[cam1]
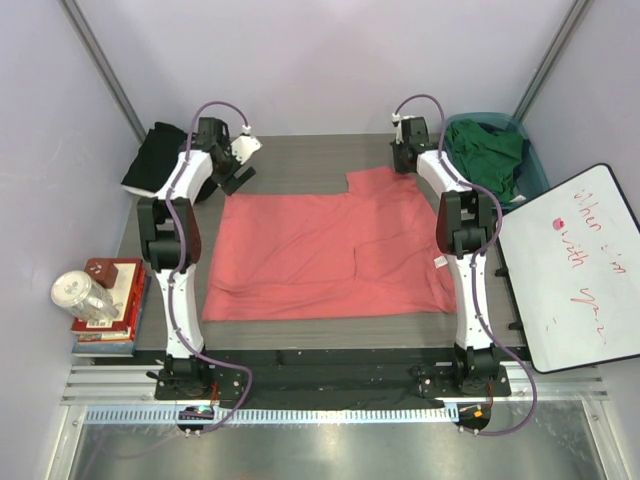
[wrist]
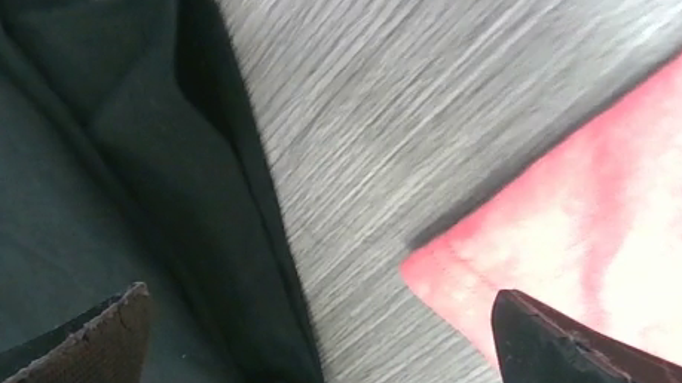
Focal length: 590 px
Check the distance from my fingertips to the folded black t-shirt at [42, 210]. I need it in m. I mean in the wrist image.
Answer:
roughly 0.105m
